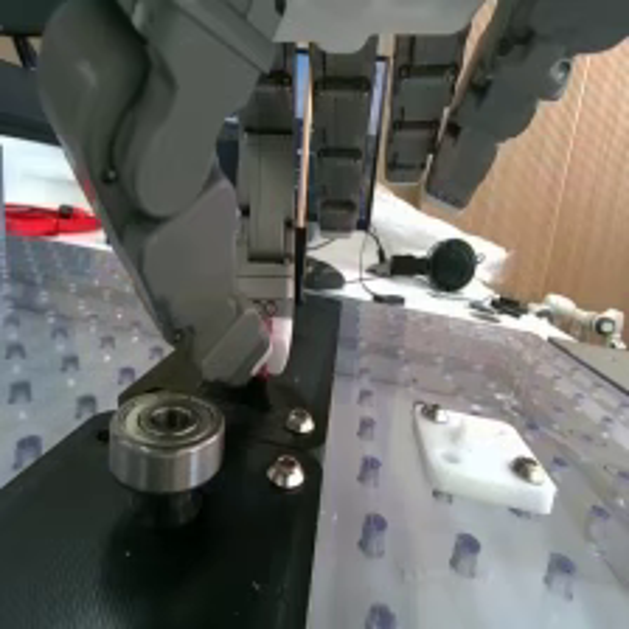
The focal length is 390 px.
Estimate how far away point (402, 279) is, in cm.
99.0
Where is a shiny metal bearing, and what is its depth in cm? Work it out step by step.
Location: (167, 445)
Opposite edges: (110, 442), (223, 442)
Apparent size = 223 - 110 = 113 px
Real size: about 2.2 cm
Distance from the camera = focal length * real size / apparent size = 390 * 2.2 / 113 = 7.6 cm
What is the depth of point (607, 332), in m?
2.25
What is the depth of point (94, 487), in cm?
8.8
